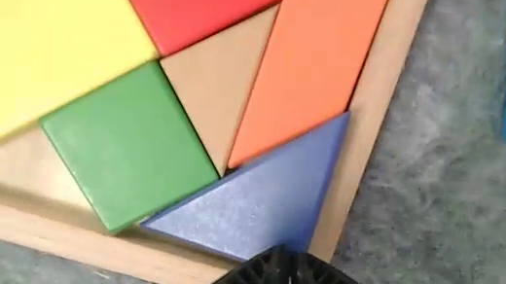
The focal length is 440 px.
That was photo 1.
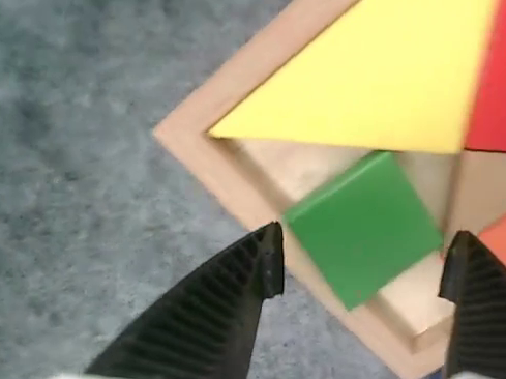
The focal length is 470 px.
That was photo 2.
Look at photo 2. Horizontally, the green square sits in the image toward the right.
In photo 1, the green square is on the left.
